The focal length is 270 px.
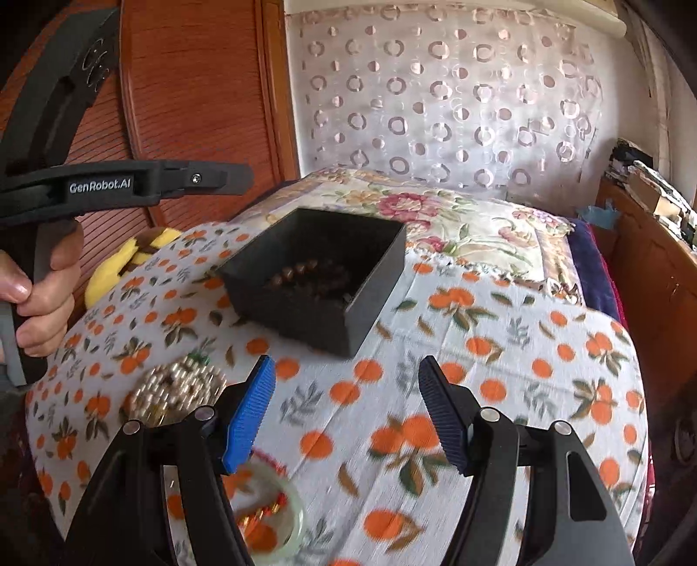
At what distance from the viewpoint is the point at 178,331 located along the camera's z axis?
9.21 inches

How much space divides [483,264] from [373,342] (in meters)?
0.653

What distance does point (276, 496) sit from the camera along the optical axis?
0.123 meters

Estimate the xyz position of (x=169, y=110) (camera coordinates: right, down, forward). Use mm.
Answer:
(-626, -648, 621)

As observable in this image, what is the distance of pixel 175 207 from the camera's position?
2.637 ft

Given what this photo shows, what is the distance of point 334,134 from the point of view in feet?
6.289

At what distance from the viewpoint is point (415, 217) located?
3.184ft

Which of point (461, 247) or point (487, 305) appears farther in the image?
point (461, 247)

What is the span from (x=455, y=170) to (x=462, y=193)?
0.784 meters

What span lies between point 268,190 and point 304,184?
7.56 inches

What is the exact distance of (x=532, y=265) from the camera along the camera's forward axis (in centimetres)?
70.8

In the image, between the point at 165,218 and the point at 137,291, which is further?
the point at 165,218

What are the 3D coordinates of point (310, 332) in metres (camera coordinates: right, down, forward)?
(-0.027, 0.029, 0.197)

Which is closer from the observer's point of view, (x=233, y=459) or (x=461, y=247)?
(x=233, y=459)

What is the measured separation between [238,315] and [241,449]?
0.192 meters

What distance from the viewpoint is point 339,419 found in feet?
0.538

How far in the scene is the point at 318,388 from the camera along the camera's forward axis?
0.184m
